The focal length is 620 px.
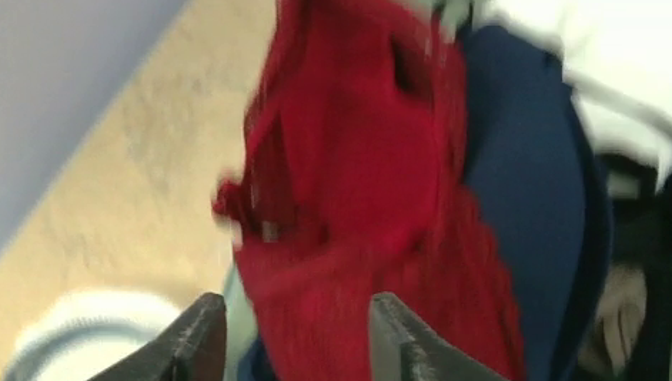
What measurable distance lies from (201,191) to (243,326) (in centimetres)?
17.6

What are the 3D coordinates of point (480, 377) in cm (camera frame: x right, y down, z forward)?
(2.1, 2.8, 9.1)

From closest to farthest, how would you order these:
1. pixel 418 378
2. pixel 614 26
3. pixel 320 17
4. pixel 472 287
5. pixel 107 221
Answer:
1. pixel 418 378
2. pixel 472 287
3. pixel 320 17
4. pixel 614 26
5. pixel 107 221

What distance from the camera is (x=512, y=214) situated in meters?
0.220

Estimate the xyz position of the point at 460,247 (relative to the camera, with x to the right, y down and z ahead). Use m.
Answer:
(0.042, 0.020, 0.215)

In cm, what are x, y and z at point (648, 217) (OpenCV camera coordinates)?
(14.5, 1.3, 29.4)

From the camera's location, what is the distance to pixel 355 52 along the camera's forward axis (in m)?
0.244

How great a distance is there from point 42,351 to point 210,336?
1.083ft

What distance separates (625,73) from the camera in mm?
320

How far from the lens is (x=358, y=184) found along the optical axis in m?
0.249

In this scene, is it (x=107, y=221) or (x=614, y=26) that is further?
(x=107, y=221)

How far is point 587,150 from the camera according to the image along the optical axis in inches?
8.40

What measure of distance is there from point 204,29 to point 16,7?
0.157m

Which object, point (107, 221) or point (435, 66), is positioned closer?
point (435, 66)

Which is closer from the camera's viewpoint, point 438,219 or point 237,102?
point 438,219

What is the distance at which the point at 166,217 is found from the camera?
0.486 metres

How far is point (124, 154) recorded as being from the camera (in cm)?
53.3

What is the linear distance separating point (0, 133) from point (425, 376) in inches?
21.90

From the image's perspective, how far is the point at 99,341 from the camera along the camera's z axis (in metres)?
0.379

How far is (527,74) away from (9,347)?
0.462 metres

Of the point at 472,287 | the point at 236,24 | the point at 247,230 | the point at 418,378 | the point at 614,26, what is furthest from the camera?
the point at 236,24

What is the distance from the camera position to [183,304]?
44.6 cm

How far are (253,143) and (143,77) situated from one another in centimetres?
34.4
